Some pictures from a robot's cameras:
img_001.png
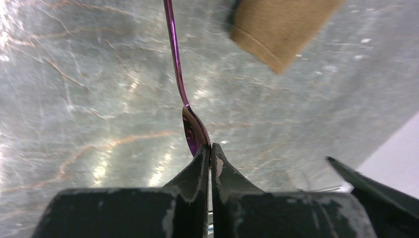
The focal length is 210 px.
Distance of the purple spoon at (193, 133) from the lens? 151mm.
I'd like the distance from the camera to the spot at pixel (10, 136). 147mm.
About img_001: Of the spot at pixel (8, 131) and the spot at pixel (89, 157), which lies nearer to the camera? The spot at pixel (8, 131).
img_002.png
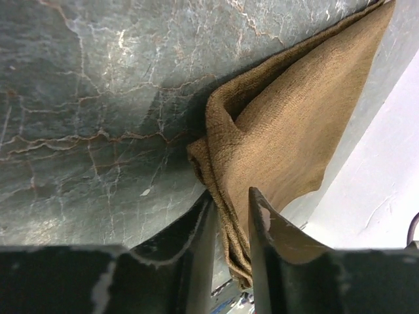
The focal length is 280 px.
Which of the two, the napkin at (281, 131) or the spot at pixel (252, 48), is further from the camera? The napkin at (281, 131).
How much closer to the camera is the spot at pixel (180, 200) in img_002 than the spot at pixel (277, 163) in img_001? 238mm.
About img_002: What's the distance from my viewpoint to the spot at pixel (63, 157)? 88mm.
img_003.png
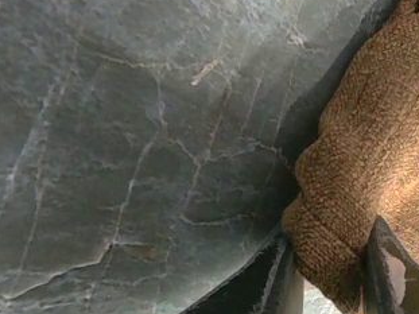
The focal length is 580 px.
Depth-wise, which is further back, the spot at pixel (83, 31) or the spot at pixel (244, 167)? The spot at pixel (244, 167).
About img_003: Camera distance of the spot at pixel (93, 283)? 117mm.
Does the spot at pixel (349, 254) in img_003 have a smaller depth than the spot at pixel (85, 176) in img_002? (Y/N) N.
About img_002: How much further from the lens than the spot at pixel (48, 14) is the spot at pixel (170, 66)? 34mm.
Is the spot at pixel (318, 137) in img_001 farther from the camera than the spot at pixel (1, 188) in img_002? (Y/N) Y.
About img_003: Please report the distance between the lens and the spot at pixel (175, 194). 119mm.
